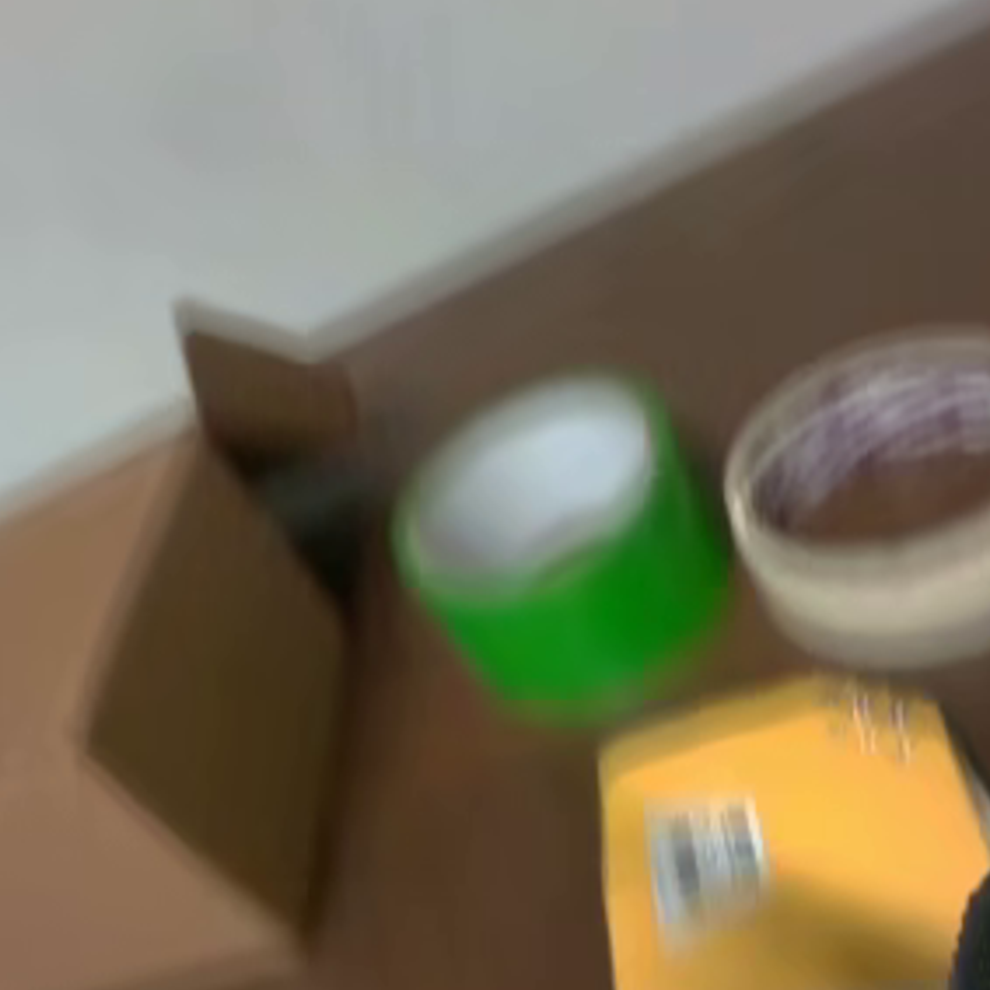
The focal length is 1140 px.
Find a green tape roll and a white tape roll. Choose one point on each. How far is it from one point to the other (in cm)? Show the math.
Green tape roll: pixel (564, 561), depth ~ 29.6 cm
White tape roll: pixel (946, 393), depth ~ 32.2 cm
Offset in the image plane ~ 12.2 cm
Depth offset = 32.2 - 29.6 = 2.6 cm
Straight-line distance = sqrt(offset in the image plane**2 + depth offset**2) = sqrt(12.2**2 + 2.6**2) = 12.5 cm
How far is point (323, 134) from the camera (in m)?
0.56
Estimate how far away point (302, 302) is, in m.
0.62
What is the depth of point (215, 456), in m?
0.37
